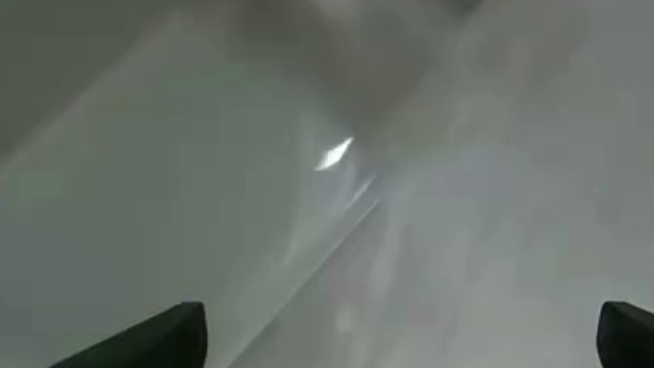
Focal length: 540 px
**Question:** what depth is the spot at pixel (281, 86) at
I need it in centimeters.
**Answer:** 28.1 centimeters.

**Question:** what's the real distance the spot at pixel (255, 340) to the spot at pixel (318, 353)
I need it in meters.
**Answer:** 0.031 meters.

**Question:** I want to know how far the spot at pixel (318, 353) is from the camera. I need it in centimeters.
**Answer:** 25.6 centimeters.

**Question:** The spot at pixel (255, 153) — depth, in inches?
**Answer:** 10.7 inches.

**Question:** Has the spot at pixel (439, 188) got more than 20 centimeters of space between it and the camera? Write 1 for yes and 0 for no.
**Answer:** 1

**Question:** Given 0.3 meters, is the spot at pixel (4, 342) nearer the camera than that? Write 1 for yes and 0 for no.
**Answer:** 1

